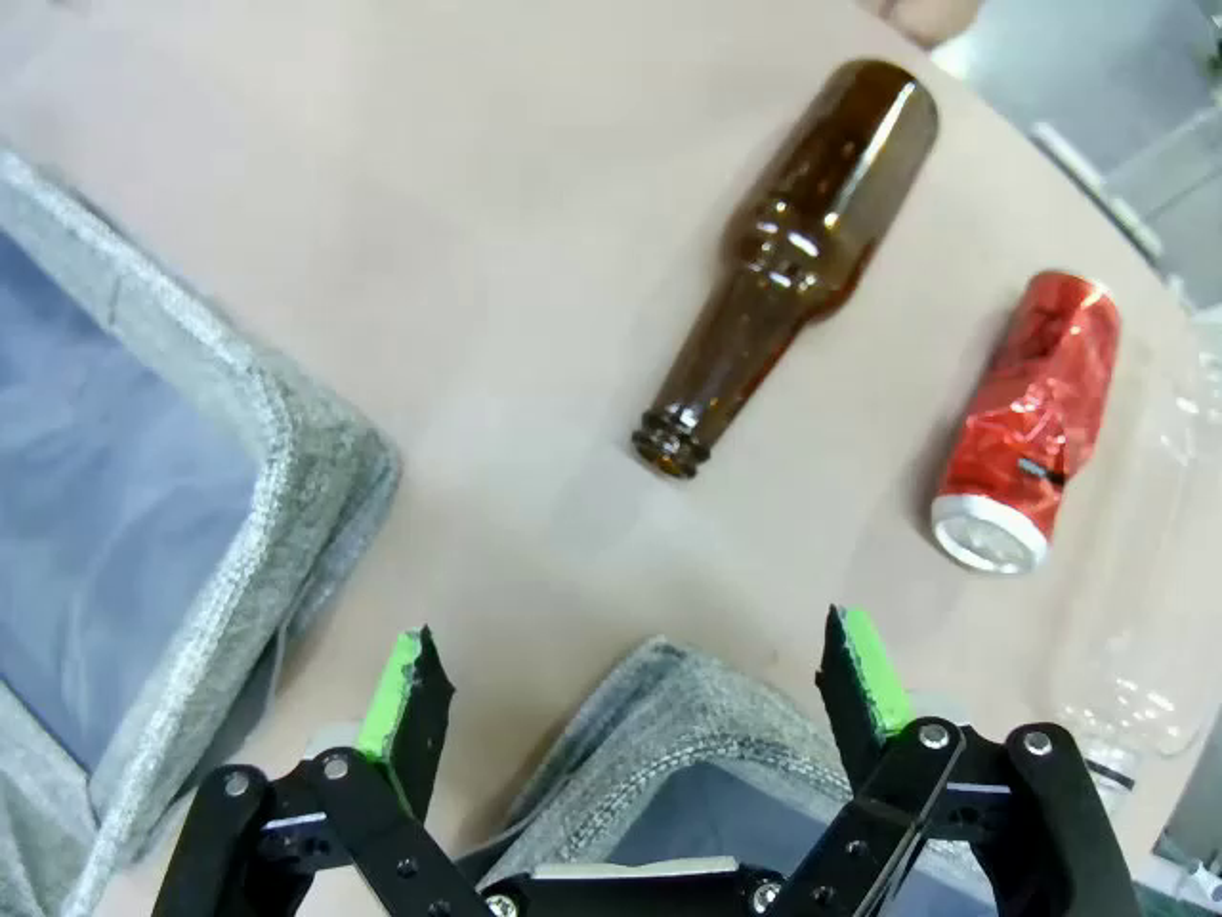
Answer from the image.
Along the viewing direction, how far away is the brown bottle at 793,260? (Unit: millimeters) 226
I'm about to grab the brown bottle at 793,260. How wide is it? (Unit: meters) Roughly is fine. 0.04
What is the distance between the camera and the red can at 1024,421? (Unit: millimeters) 233
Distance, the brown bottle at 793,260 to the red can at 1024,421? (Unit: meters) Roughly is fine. 0.11
